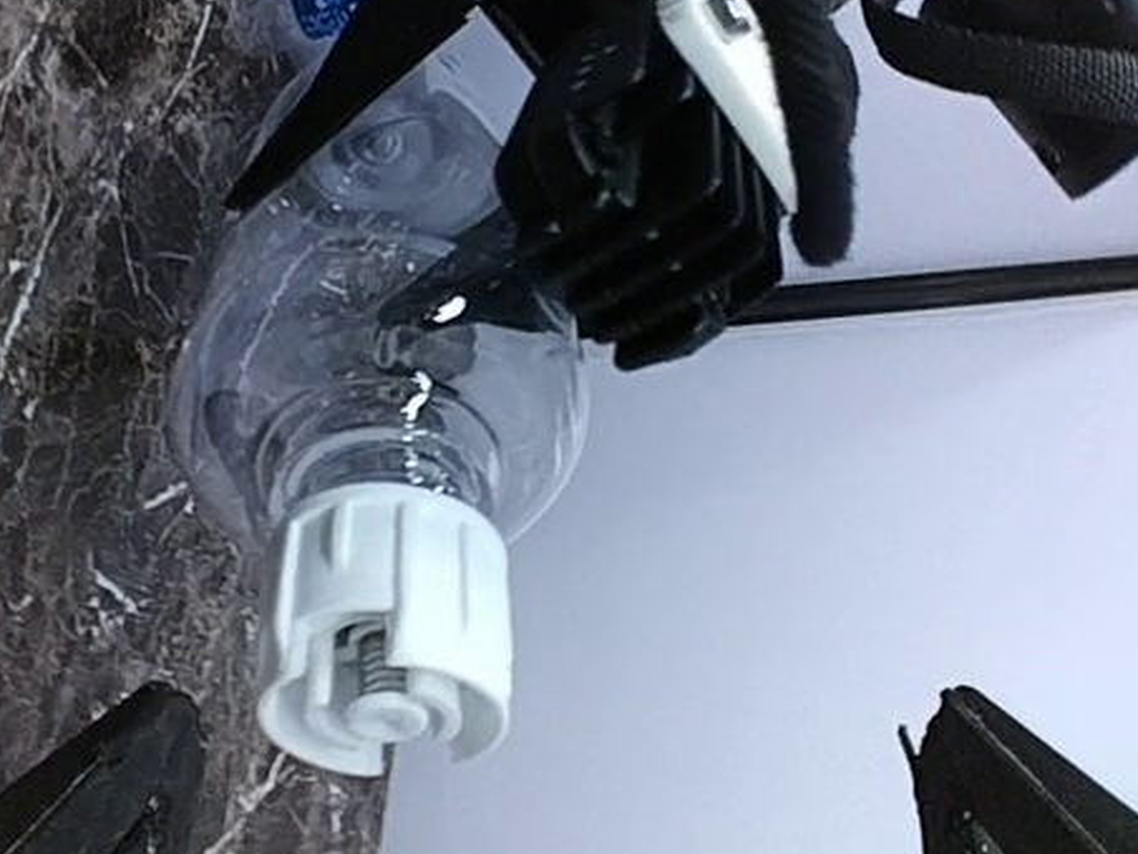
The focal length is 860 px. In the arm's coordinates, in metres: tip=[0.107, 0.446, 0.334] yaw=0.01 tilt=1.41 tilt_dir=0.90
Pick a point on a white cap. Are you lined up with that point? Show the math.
White cap: pixel (383, 565)
Going straight down, the gripper lands: left of the image
Error right in the image ≈ -0.019 m, after correcting for the viewing angle (in raw pixels, the point is right of the landing spot)
Error up in the image ≈ 0.020 m
Image right, in the arm's axes = (cos(yaw), sin(yaw)) = (cos(0.01), sin(0.01)) = (1.000, 0.010)
Image up, in the arm's axes = (-sin(yaw), cos(yaw)) = (-0.010, 1.000)
Move = error right × image right + error up × image up = -0.019 × (1.000, 0.010) + 0.020 × (-0.010, 1.000) = (-0.019, 0.020) m
Goal = tip + move = (0.107, 0.446) + (-0.019, 0.020) = (0.088, 0.466) m
Length of the move = √((-0.019)² + 0.020²) = 0.028 m
Lined up (within 0.02 m)? 0.028 ≥ 0.02, so no
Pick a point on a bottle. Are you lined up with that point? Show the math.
Bottle: pixel (376, 406)
Going straight down, the gripper lands: left of the image
Error right in the image ≈ -0.007 m, after correcting for the viewing angle (in raw pixels, the point is right of the landing spot)
Error up in the image ≈ 0.043 m
Image right, in the arm's axes = (cos(yaw), sin(yaw)) = (cos(0.01), sin(0.01)) = (1.000, 0.010)
Image up, in the arm's axes = (-sin(yaw), cos(yaw)) = (-0.010, 1.000)
Move = error right × image right + error up × image up = -0.007 × (1.000, 0.010) + 0.043 × (-0.010, 1.000) = (-0.007, 0.043) m
Goal = tip + move = (0.107, 0.446) + (-0.007, 0.043) = (0.100, 0.489) m
Length of the move = √((-0.007)² + 0.043²) = 0.044 m
Lined up (within 0.02 m)? 0.044 ≥ 0.02, so no
